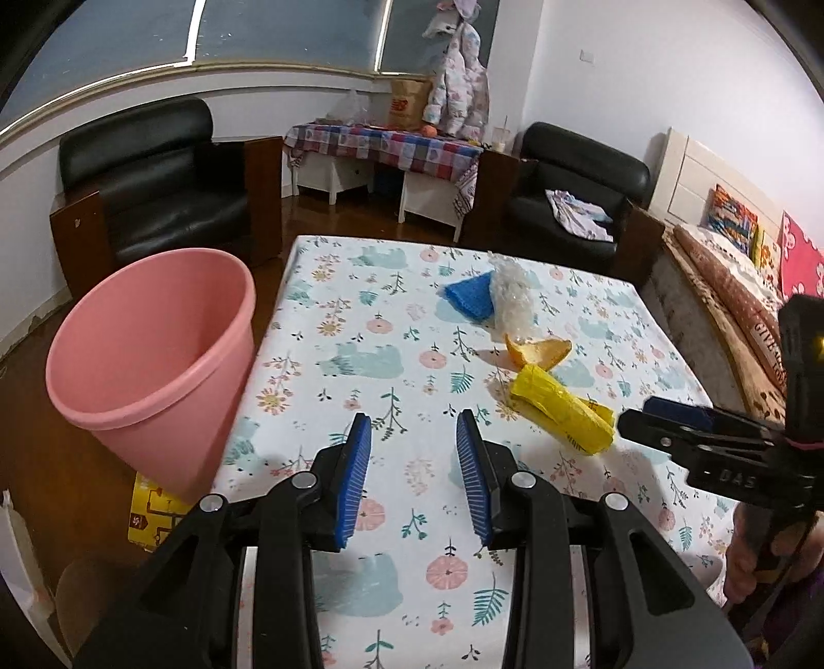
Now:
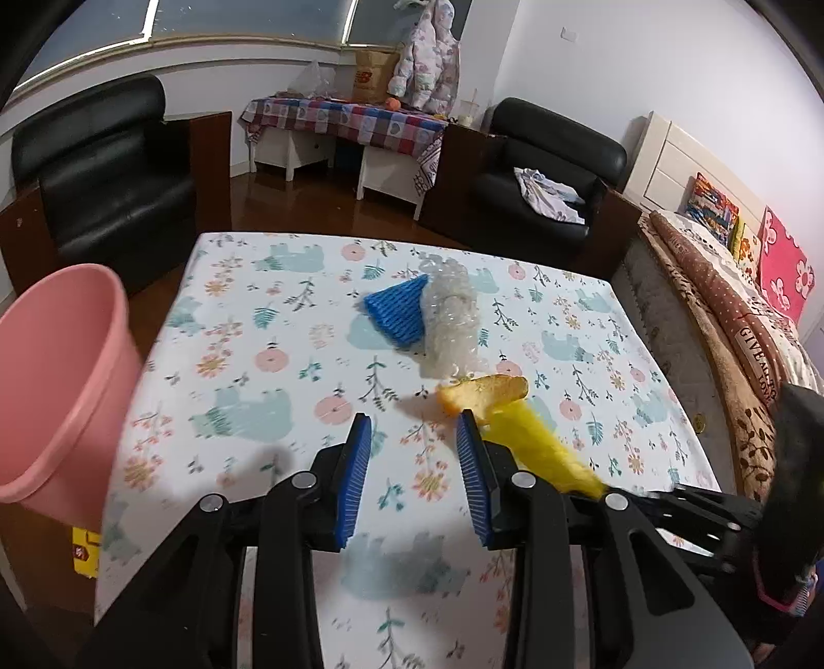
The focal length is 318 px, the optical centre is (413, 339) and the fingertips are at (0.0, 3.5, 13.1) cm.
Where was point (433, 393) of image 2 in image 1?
[504, 350]
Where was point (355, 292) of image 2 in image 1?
[435, 283]
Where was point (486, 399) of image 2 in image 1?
[541, 357]
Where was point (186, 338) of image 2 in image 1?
[304, 308]
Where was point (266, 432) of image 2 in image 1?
[383, 372]
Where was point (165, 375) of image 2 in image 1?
[290, 333]
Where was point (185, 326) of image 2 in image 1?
[302, 300]
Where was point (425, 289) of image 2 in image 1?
[492, 278]
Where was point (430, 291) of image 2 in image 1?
[497, 278]
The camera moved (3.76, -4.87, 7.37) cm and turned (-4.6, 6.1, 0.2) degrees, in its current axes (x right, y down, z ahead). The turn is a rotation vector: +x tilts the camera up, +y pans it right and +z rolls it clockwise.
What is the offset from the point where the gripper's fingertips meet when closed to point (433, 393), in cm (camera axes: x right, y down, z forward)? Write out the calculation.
In image 1: (504, 350)
Lens distortion: small
Without the rotation = (504, 350) rotated by (4.6, -6.1, -0.2) degrees = (468, 324)
Shift in y = 324 − 393 = -69 px
Pixels from centre = 324 − 339 = -15 px
Depth = (focal length × move down − pixels from centre × move ahead) / shift = (318 × (-4.87) − (-15) × 7.37) / (-69) = (-1548.66 − (-110.55)) / (-69) = -1438.11 / (-69) = 20.8 cm
Right of the camera = (x − centre x) × depth / focal length = (433 − 413) × 20.8 / 318 = 1.3 cm
Down from the camera = (y − centre y) × depth / focal length = (393 − 339) × 20.8 / 318 = 3.5 cm
Offset = (right, down, depth) − fingertips = (1.3, 3.5, 20.8) − (0.0, 3.5, 13.1) = (1.3, 0.0, 7.7) cm
Is that point where the fingertips would close? no
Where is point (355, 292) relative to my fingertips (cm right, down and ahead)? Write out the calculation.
In image 1: (435, 283)
Lens distortion: small
Without the rotation = (435, 283) rotated by (4.6, -6.1, -0.2) degrees = (401, 256)
Shift in x = 401 − 355 = 46 px
Pixels from centre = 401 − 413 = -12 px
Depth = (focal length × move right − pixels from centre × move ahead) / shift = (318 × 3.76 − (-12) × 7.37) / 46 = (1195.68 − (-88.44)) / 46 = 1284.12 / 46 = 27.9 cm
Right of the camera = (x − centre x) × depth / focal length = (355 − 413) × 27.9 / 318 = -5.1 cm
Down from the camera = (y − centre y) × depth / focal length = (292 − 339) × 27.9 / 318 = -4.1 cm
Offset = (right, down, depth) − fingertips = (-5.1, -4.1, 27.9) − (0.0, 3.5, 13.1) = (-5.1, -7.6, 14.8) cm
Is that point where the fingertips would close? no
